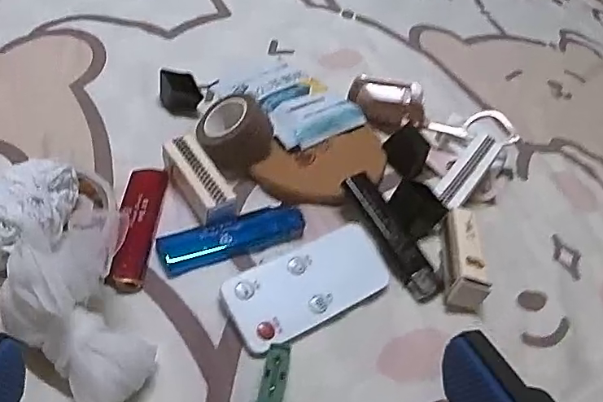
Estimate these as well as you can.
the remote control seen at (277, 302) breadth ... 4 cm
the remote control seen at (277, 302) z distance from camera ... 23 cm
the remote control seen at (277, 302) / the small box seen at (462, 246) distance ... 11 cm
